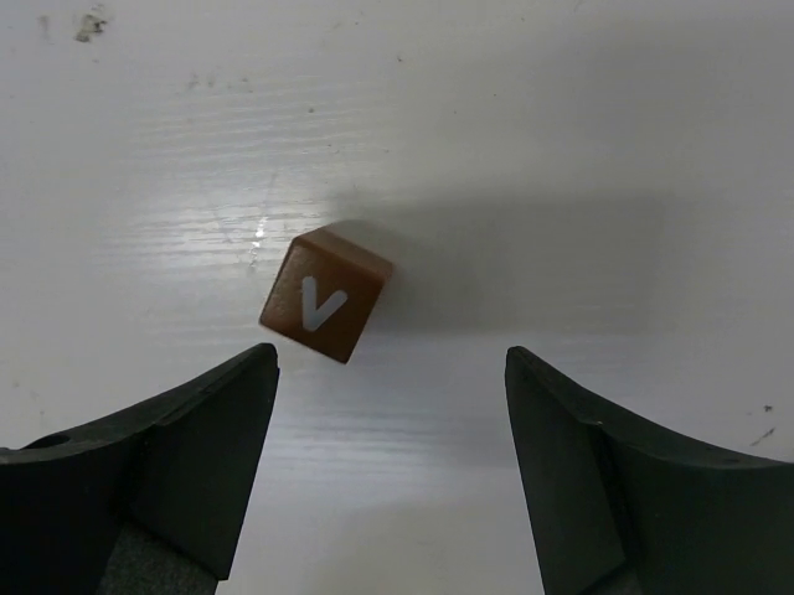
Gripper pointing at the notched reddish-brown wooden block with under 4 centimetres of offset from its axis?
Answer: yes
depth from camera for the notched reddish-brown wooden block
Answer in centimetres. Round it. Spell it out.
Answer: fourteen centimetres
